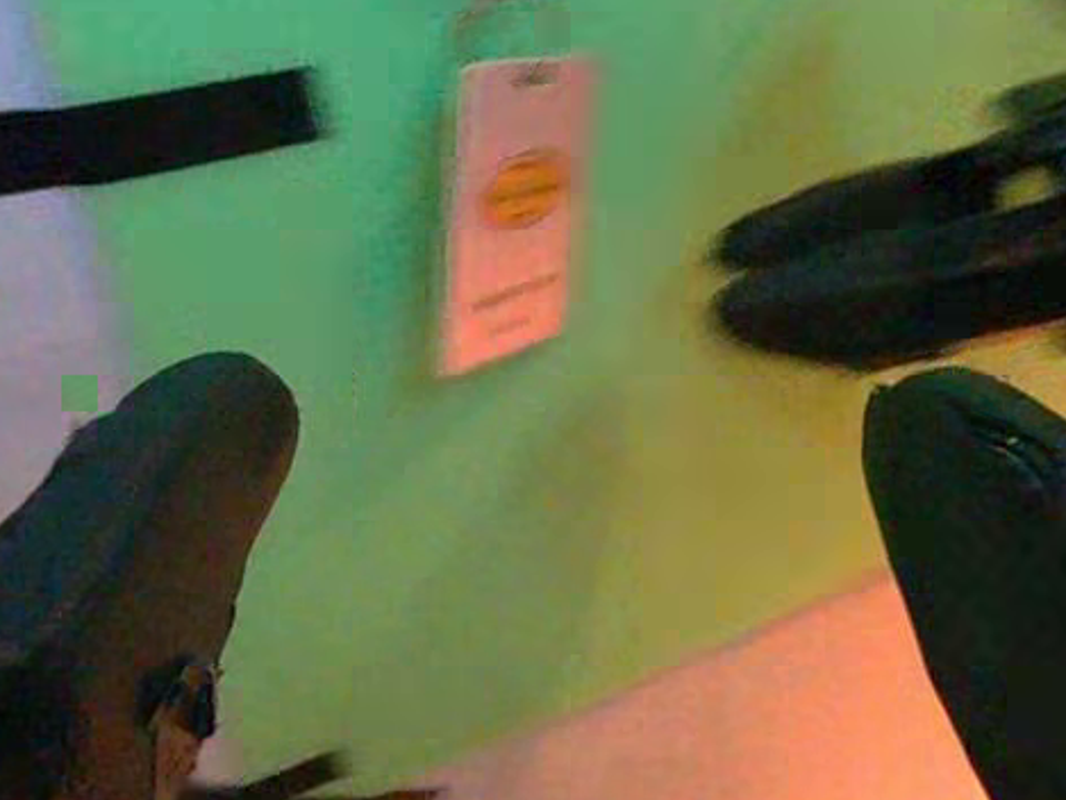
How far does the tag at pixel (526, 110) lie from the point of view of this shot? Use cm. Around 24.0 cm.
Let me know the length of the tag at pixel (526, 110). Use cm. Around 8.6 cm.
